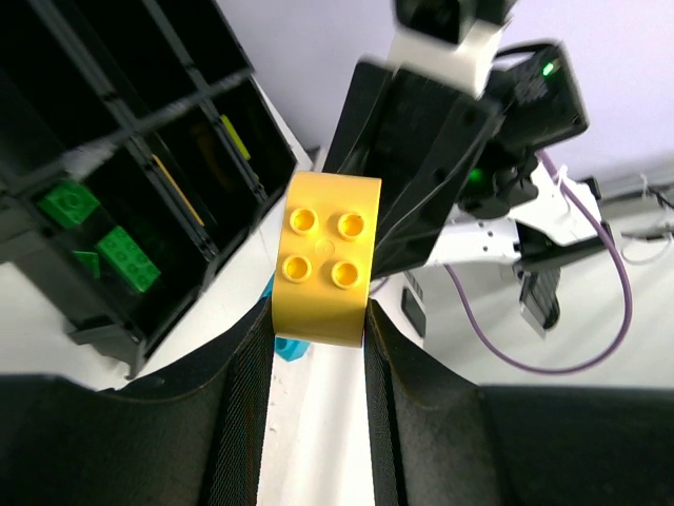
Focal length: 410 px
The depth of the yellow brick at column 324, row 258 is 0.132m.
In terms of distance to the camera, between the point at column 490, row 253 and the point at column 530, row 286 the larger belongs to the point at column 530, row 286.
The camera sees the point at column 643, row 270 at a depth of 1.085m.
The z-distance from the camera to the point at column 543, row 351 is 1.449m.
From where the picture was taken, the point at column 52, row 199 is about 0.347m away.
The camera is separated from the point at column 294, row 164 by 0.602m.
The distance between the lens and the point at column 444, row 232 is 0.577m.
